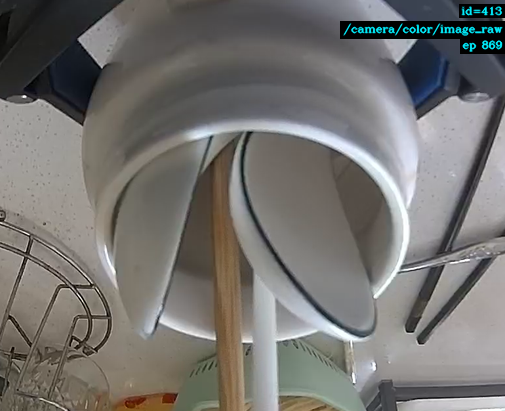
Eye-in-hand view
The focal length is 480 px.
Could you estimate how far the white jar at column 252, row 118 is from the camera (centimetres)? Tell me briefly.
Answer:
Somewhere near 7.7 cm.
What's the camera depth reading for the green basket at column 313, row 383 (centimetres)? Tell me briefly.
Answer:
Approximately 28.6 cm.
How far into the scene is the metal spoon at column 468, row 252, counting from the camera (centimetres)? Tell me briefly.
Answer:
27.6 cm, roughly.
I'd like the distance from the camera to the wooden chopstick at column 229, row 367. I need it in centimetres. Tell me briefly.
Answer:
Depth: 9.9 cm.
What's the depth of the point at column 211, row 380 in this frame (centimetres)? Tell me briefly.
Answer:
Close to 31.7 cm.
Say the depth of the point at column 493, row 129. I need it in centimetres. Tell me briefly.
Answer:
Approximately 22.0 cm.
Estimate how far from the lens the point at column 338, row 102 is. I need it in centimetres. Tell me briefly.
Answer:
The depth is 8.2 cm.
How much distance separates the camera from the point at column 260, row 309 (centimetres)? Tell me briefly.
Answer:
I'd estimate 10.5 cm.
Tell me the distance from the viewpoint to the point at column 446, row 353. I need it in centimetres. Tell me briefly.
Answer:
Roughly 36.7 cm from the viewpoint.
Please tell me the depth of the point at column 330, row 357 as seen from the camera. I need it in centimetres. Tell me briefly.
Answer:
Looks like 35.9 cm.
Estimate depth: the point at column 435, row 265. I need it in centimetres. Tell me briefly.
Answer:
Roughly 28.3 cm.
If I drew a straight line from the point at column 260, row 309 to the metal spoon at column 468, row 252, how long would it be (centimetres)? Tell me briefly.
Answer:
It's about 21.6 cm.
